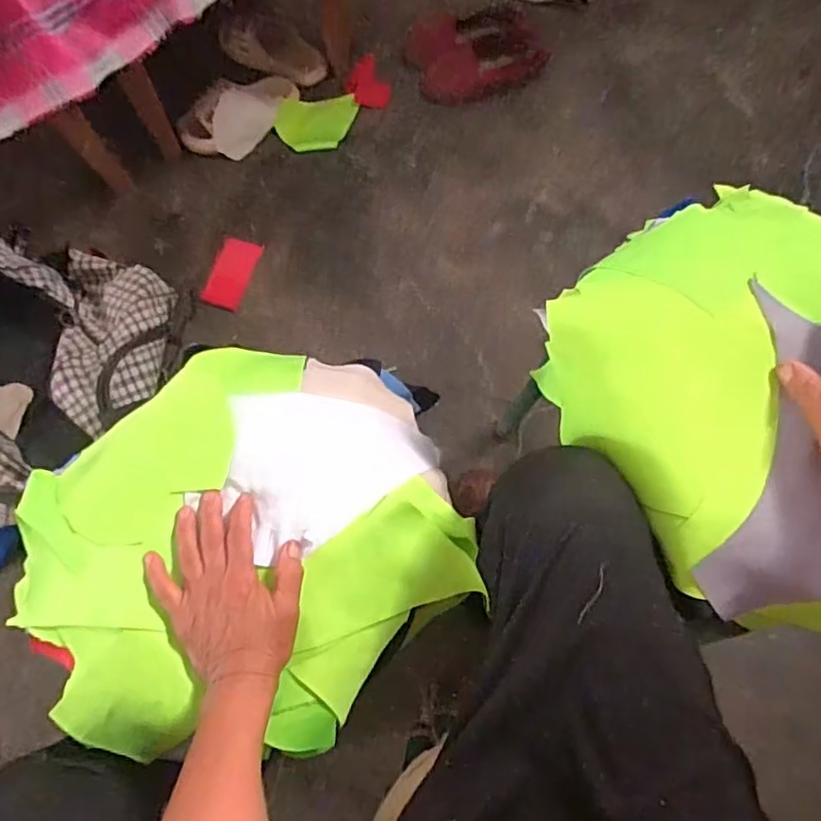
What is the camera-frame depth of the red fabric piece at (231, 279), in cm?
103.7
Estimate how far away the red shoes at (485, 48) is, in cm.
115.3
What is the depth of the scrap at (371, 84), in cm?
114.1
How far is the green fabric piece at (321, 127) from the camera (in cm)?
111.6
